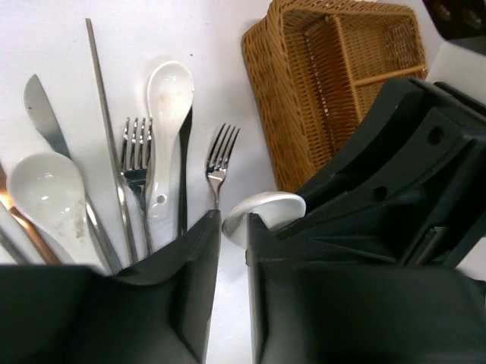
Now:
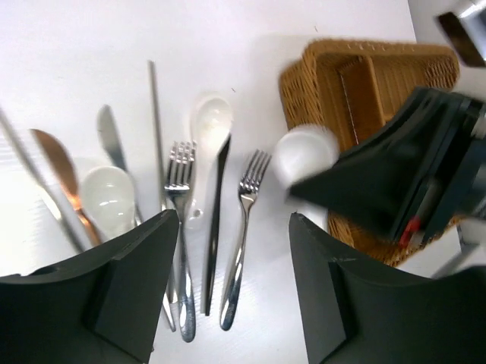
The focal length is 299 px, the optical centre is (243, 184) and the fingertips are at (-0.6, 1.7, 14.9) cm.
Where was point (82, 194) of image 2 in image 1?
[13, 188]
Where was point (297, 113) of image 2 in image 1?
[263, 80]
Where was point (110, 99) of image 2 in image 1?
[40, 68]
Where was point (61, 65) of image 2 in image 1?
out of view
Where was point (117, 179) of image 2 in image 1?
[58, 167]
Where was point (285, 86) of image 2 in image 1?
[249, 50]
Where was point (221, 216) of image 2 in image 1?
[188, 200]
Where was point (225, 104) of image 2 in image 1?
[184, 71]
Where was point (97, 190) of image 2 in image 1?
[33, 182]
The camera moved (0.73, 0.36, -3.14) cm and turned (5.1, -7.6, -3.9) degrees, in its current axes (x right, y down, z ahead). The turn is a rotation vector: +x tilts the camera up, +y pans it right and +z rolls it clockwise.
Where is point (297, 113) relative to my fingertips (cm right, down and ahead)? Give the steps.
Match in image 1: (263, 80)
Lens distortion: small
Without the rotation = (263, 80) rotated by (-5.1, 7.6, 3.9) degrees = (309, 110)
Disparity in x = 309 - 297 = 12 px
Pixels from centre = 309 - 243 = 66 px
Depth = (focal length · move right - pixels from centre · move ahead) / disparity = (299 · 0.73 - 66 · (-3.14)) / 12 = (218.27 - (-207.24)) / 12 = 425.51 / 12 = 35.5 cm
Right of the camera = (x - centre x) · depth / focal length = (297 - 243) · 35.5 / 299 = 6.4 cm
Down from the camera = (y - centre y) · depth / focal length = (113 - 184) · 35.5 / 299 = -8.4 cm
From the fingertips = (right, down, depth) - fingertips = (6.4, -8.4, 35.5) - (-0.6, 1.7, 14.9) = (7.0, -10.1, 20.6) cm
Would the fingertips close on that exact spot? no
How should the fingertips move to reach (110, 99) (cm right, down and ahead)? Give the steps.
Match in image 1: (40, 68)
Lens distortion: small
Without the rotation = (40, 68) rotated by (-5.1, 7.6, 3.9) degrees = (105, 94)
Disparity in x = 105 - 110 = -5 px, too small to triangulate
Depth ≈ 26.8 cm
Right of the camera = (x - centre x) · depth / focal length = (110 - 243) · 26.8 / 299 = -11.9 cm
Down from the camera = (y - centre y) · depth / focal length = (99 - 184) · 26.8 / 299 = -7.6 cm
From the fingertips = (right, down, depth) - fingertips = (-11.9, -7.6, 26.8) - (-0.6, 1.7, 14.9) = (-11.3, -9.3, 11.9) cm
Would the fingertips close on that exact spot? no
